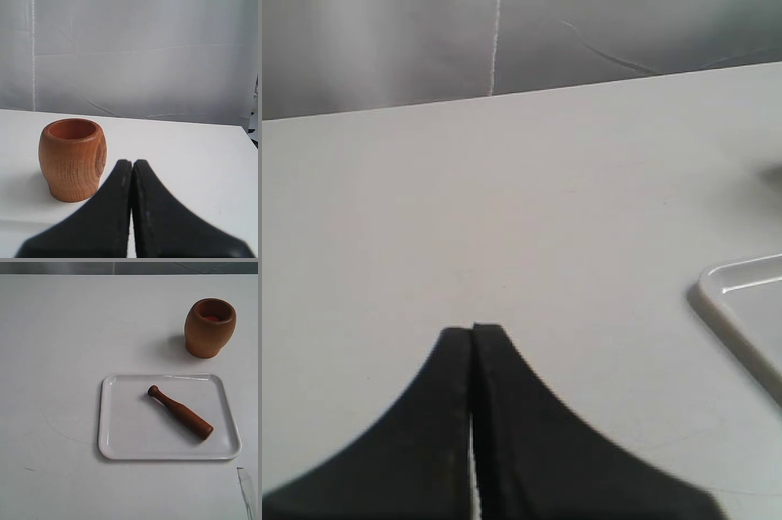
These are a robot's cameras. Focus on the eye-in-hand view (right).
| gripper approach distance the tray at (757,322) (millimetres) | 211 |
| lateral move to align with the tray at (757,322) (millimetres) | right: 184 |
